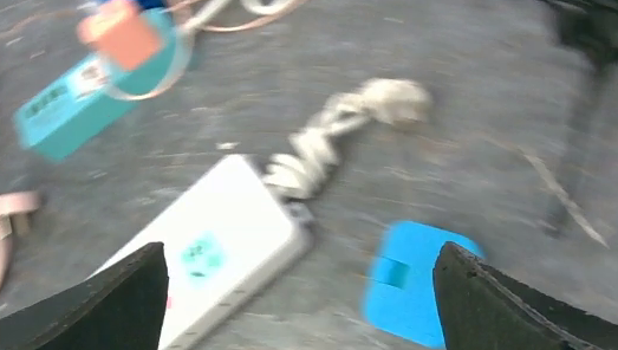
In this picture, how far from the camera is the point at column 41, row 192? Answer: 44.1 centimeters or so.
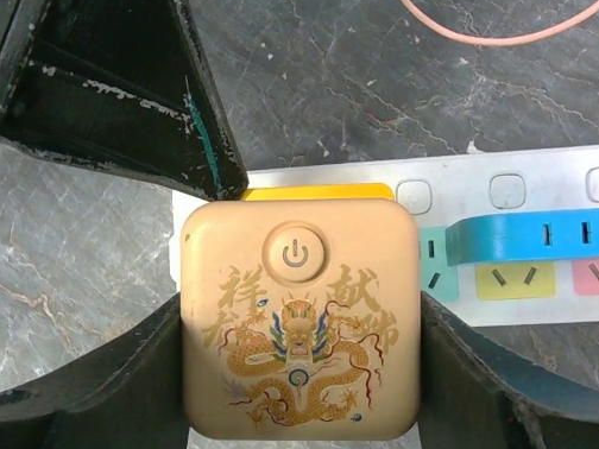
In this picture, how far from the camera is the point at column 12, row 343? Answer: 28.7 centimeters or so.
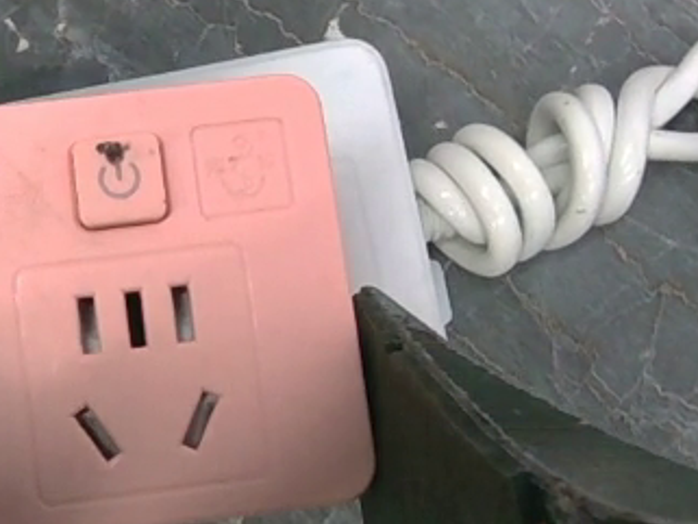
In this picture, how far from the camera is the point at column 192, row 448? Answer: 12.4 centimeters or so.
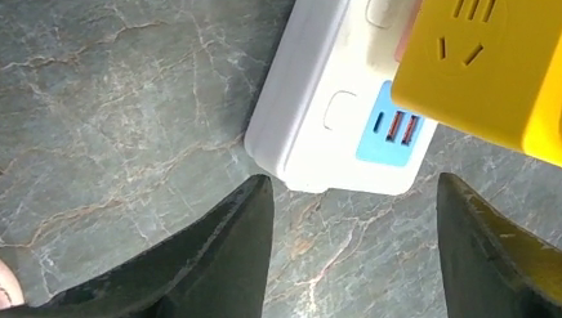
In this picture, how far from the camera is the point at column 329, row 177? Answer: 21.6 centimeters or so.
